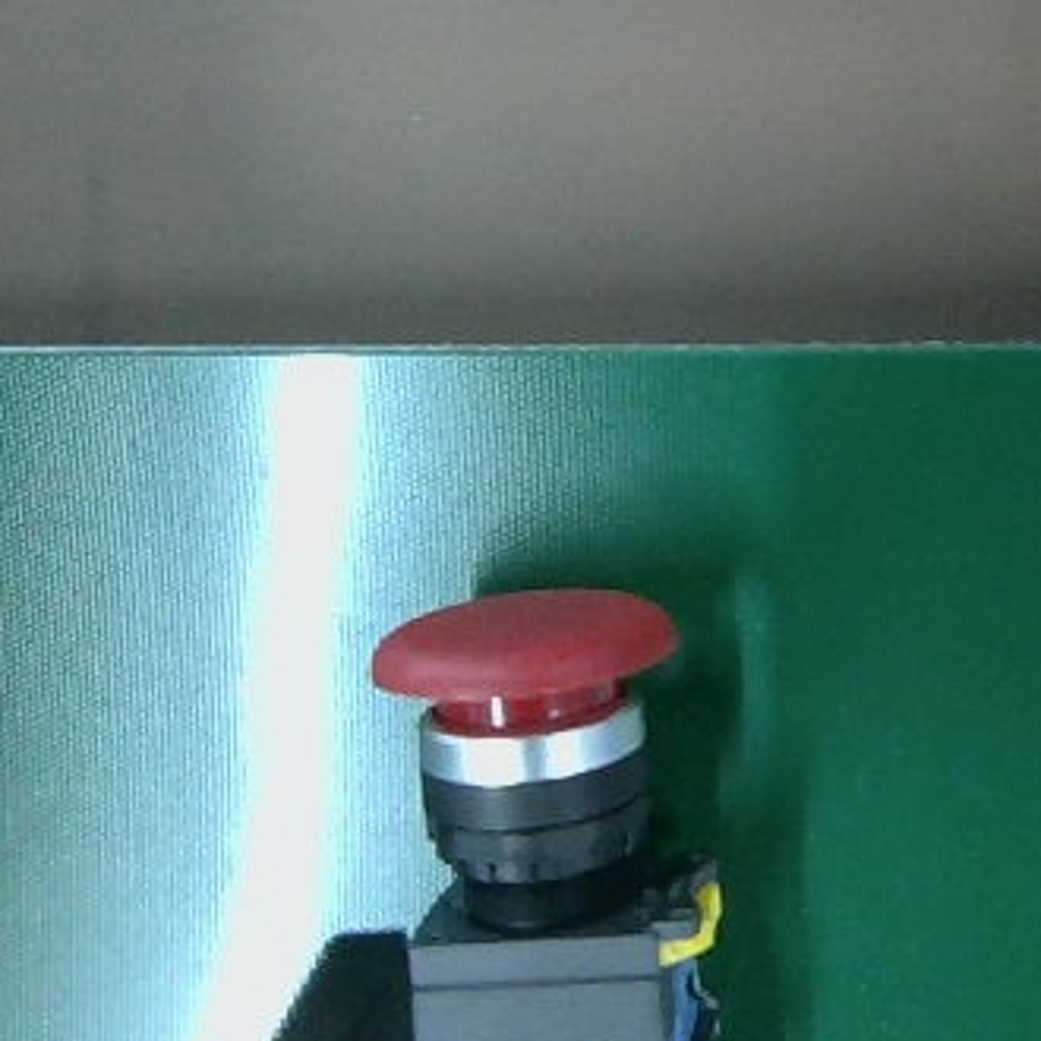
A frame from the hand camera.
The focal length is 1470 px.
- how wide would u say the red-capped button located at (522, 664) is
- roughly 2 cm
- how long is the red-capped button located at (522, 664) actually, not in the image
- roughly 4 cm
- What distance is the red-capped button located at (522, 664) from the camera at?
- roughly 18 cm
